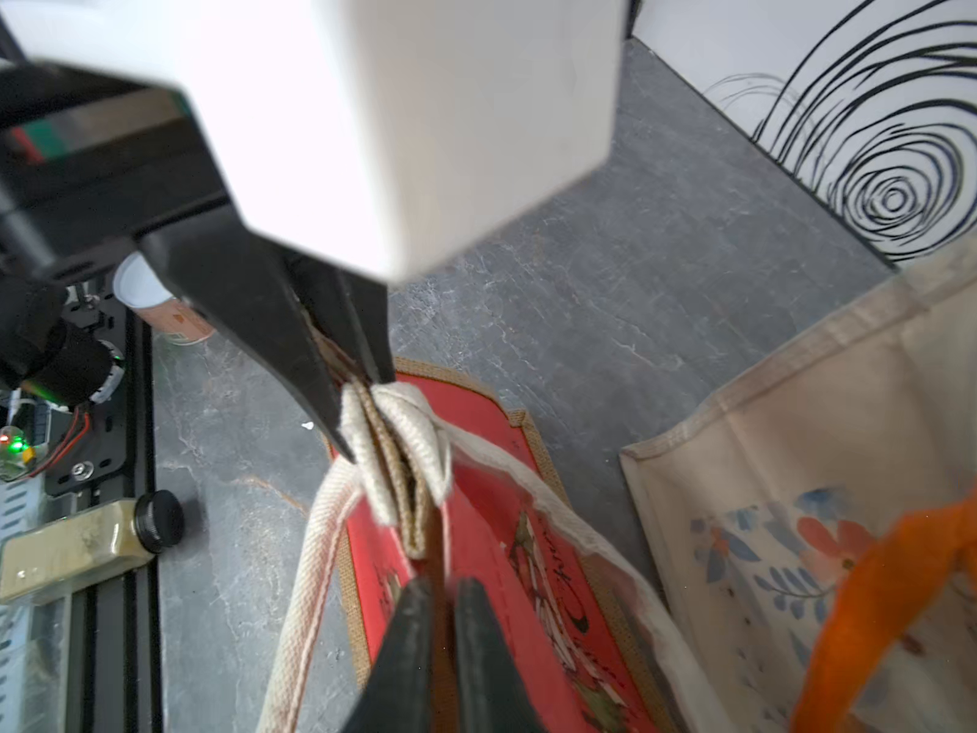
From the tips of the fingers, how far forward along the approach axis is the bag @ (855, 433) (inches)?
3 inches.
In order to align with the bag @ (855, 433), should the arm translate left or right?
Right.
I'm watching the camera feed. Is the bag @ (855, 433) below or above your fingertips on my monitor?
Above.
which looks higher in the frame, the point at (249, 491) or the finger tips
The point at (249, 491).
